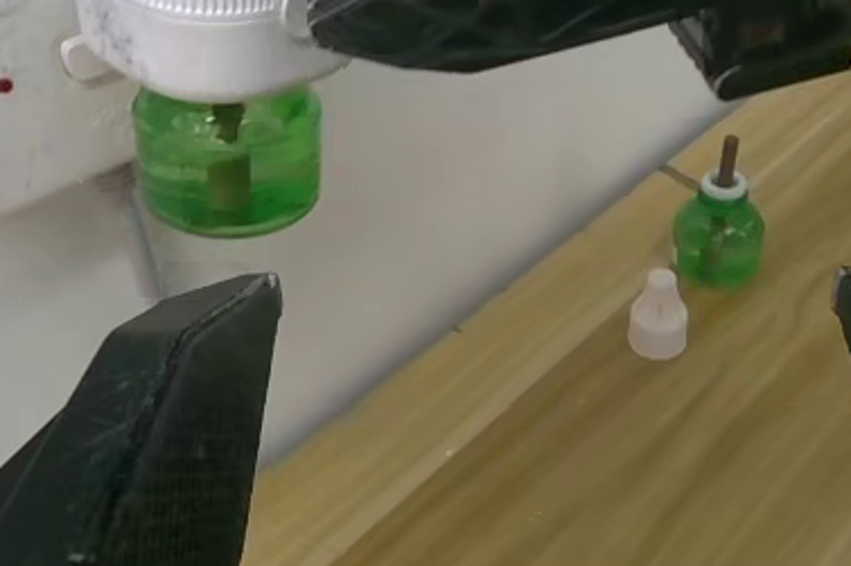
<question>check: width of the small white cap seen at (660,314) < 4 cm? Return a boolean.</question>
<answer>true</answer>
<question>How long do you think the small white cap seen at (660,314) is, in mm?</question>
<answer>I'd guess 43 mm.</answer>
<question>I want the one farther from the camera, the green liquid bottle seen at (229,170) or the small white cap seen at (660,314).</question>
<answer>The small white cap is the farther one.</answer>
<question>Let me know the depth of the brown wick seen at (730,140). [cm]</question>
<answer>Around 44.3 cm.</answer>
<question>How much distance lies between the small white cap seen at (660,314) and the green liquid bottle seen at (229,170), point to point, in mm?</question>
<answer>Approximately 264 mm.</answer>
